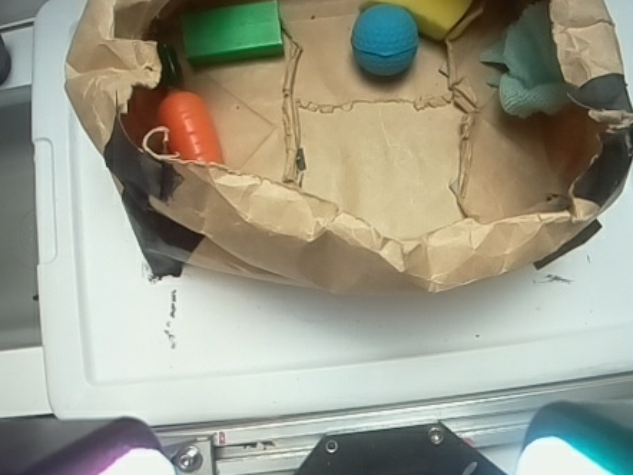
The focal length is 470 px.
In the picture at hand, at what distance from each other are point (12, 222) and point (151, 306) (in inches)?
4.64

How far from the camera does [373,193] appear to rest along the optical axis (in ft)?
0.97

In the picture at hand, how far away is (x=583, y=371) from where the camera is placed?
26.7 cm

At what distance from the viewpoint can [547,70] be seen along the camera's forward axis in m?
0.26

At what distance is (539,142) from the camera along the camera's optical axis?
11.50 inches

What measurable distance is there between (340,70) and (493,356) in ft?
0.67

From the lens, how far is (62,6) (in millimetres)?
318

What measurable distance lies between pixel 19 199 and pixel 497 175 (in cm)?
31.1

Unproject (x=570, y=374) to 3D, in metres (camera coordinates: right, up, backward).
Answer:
(0.151, -0.080, -0.267)

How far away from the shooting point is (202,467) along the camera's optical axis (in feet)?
0.86

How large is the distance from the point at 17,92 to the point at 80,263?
13.5 cm

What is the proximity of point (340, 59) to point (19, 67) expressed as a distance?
0.22m

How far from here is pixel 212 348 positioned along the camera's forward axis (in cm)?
27.8

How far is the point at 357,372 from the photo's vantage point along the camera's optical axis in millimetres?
272

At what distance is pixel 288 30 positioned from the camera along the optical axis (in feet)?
1.04

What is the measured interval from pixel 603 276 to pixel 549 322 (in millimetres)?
45

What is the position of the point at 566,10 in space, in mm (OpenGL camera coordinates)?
(108, 99, -202)

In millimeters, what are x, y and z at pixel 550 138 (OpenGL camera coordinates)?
(143, 62, -287)
